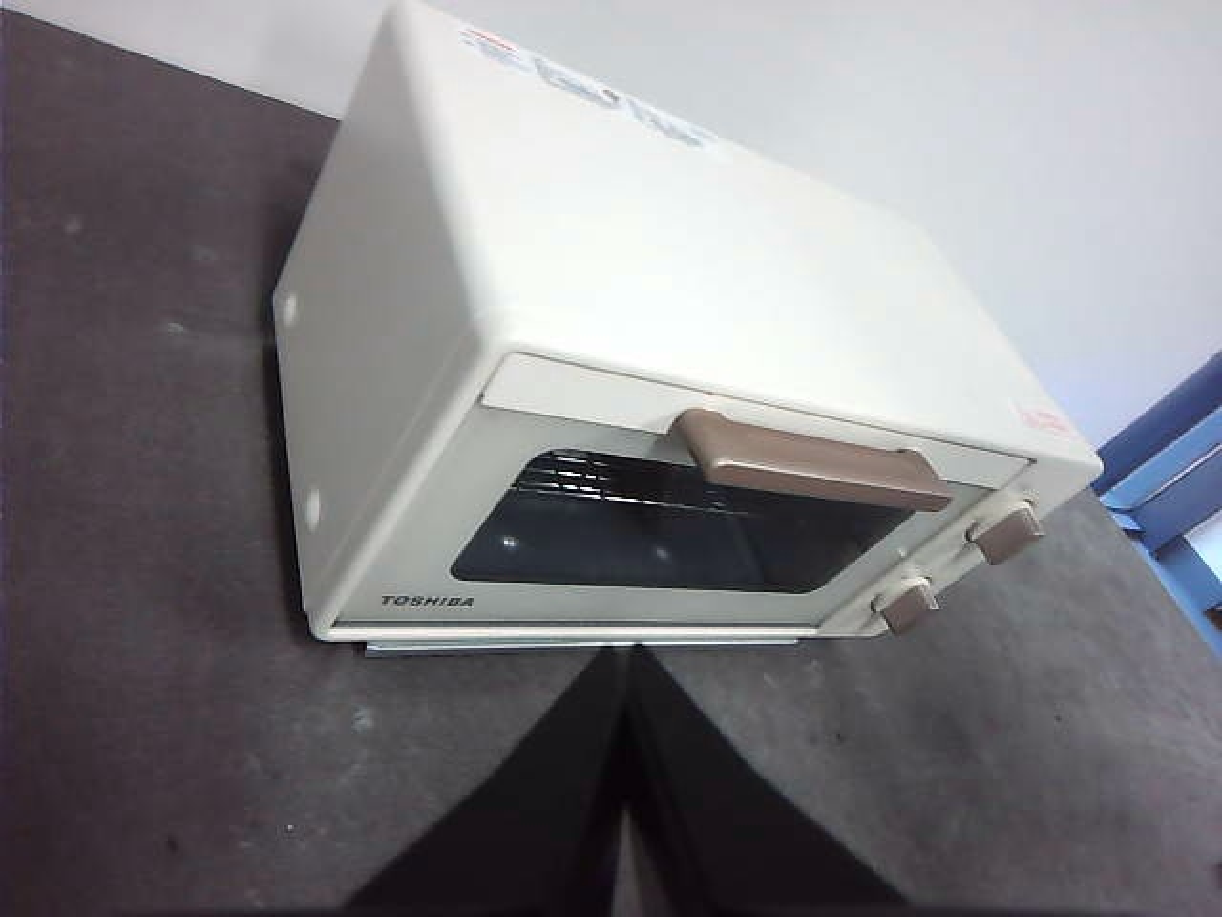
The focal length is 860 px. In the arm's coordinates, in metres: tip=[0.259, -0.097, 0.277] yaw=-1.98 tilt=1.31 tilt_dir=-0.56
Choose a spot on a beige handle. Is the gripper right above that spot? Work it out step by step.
Beige handle: pixel (812, 465)
Going straight down, the gripper lands: below the image
Error right in the image ~ 0.105 m
Error up in the image ~ 0.169 m
Image right, in the arm's axes = (cos(yaw), sin(yaw)) = (cos(-1.98), sin(-1.98)) = (-0.398, -0.917)
Image up, in the arm's axes = (-sin(yaw), cos(yaw)) = (0.917, -0.398)
Move = error right * image right + error up * image up = 0.105 * (-0.398, -0.917) + 0.169 * (0.917, -0.398) = (0.113, -0.164) m
Target = tip + move = (0.259, -0.097) + (0.113, -0.164) = (0.372, -0.261) m
Distance to move = sqrt(0.113**2 + (-0.164)**2) = 0.199 m
Lined up (within 0.02 m)? 0.199 >= 0.02, so no
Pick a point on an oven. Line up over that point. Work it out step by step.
Oven: pixel (631, 365)
Going straight down, the gripper lands: below the image
Error right in the image ~ 0.022 m
Error up in the image ~ 0.155 m
Image right, in the arm's axes = (cos(yaw), sin(yaw)) = (cos(-1.98), sin(-1.98)) = (-0.398, -0.917)
Image up, in the arm's axes = (-sin(yaw), cos(yaw)) = (0.917, -0.398)
Move = error right * image right + error up * image up = 0.022 * (-0.398, -0.917) + 0.155 * (0.917, -0.398) = (0.133, -0.082) m
Target = tip + move = (0.259, -0.097) + (0.133, -0.082) = (0.392, -0.179) m
Distance to move = sqrt(0.133**2 + (-0.082)**2) = 0.156 m
Lined up before the move (within 0.02 m)? 0.156 >= 0.02, so no
